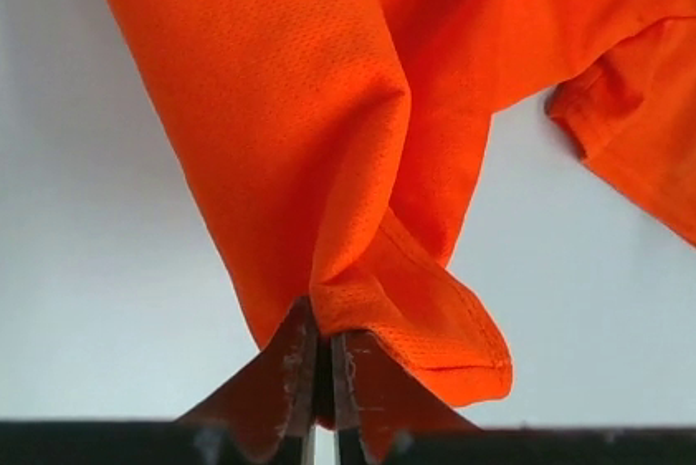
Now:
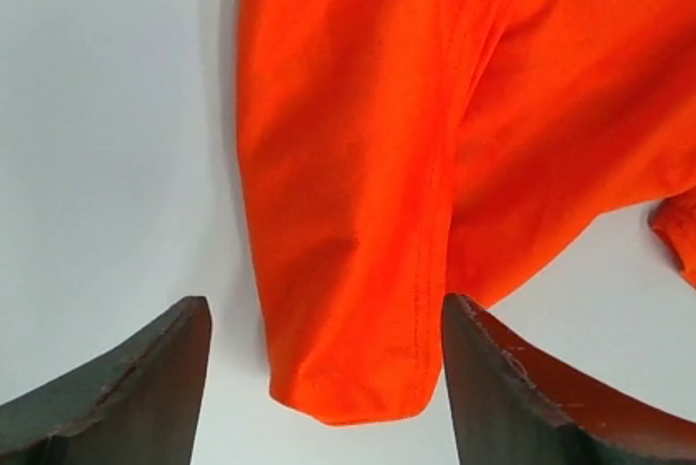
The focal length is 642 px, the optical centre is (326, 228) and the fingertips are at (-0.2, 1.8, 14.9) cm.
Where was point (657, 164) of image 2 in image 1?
[555, 38]
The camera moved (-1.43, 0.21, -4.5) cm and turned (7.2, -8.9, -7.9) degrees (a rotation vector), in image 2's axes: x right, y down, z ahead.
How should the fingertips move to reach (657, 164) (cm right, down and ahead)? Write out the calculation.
Match in image 1: (555, 38)
Lens distortion: small, but the parallax is too slight for a reliable depth
Estimated depth ≈ 29.8 cm
Right of the camera = (x − centre x) × depth / focal length = (657 − 326) × 29.8 / 642 = 15.4 cm
Down from the camera = (y − centre y) × depth / focal length = (164 − 228) × 29.8 / 642 = -3.0 cm
From the fingertips = (right, down, depth) − fingertips = (15.4, -3.0, 29.8) − (-0.2, 1.8, 14.9) = (15.6, -4.8, 14.9) cm
Between the fingers? no
